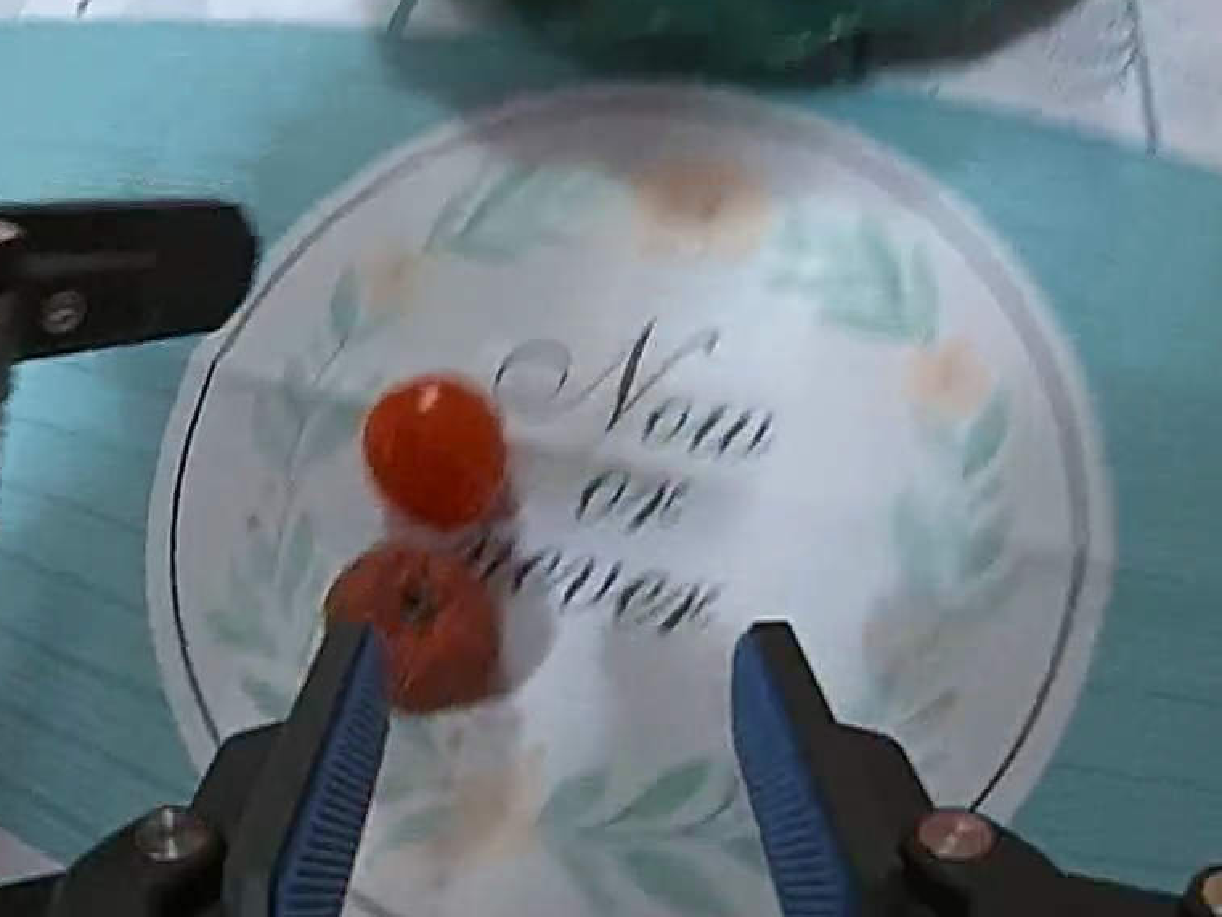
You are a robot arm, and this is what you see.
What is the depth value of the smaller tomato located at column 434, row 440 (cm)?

Approximately 18.2 cm

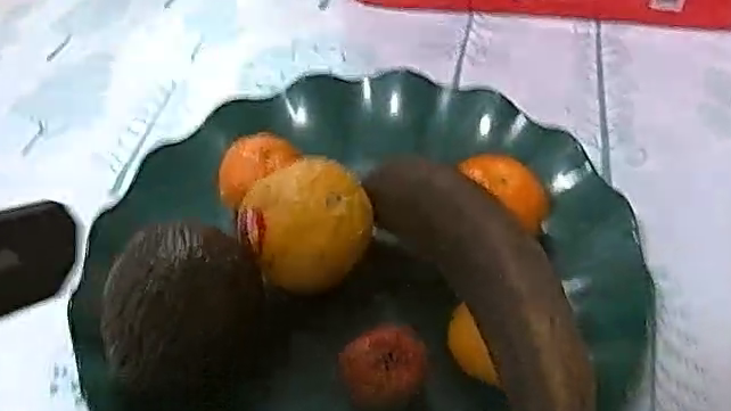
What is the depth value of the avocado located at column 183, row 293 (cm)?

Approximately 24.1 cm

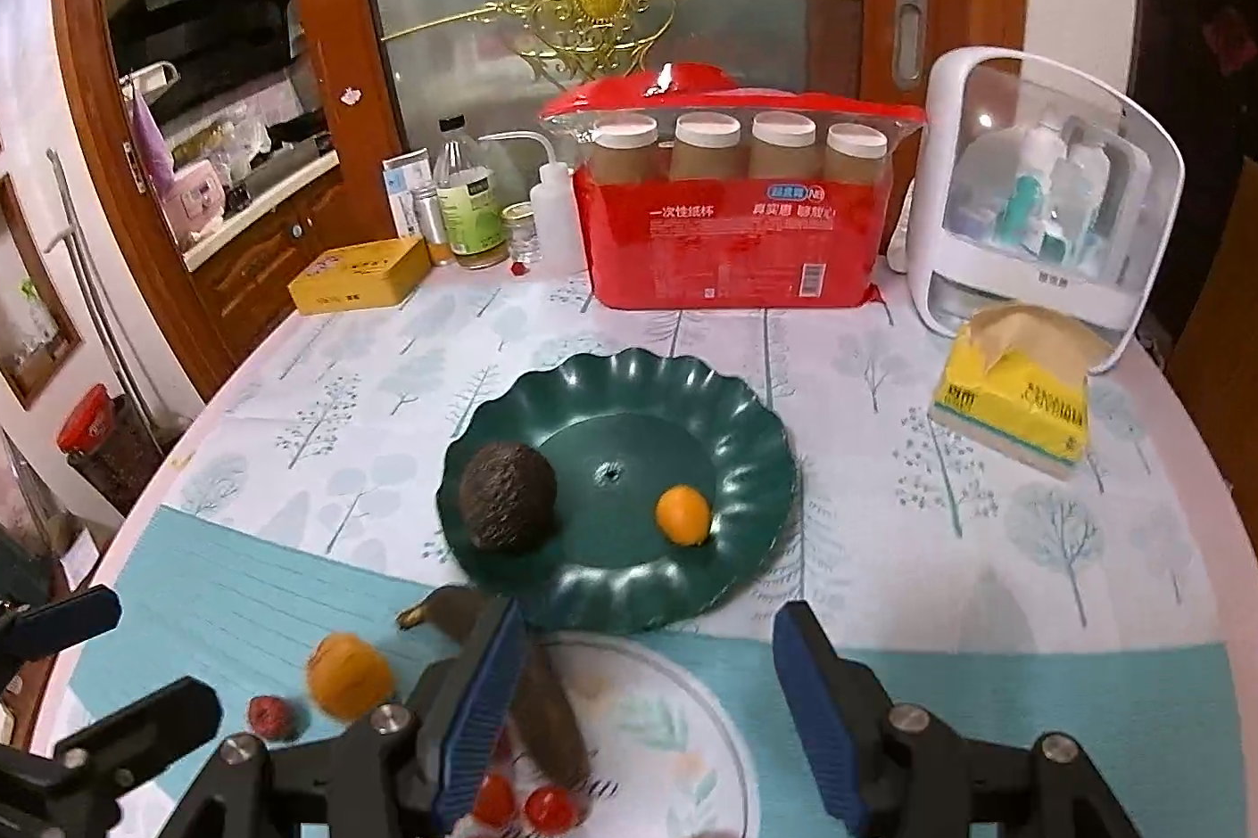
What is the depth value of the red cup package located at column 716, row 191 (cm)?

Approximately 41.4 cm

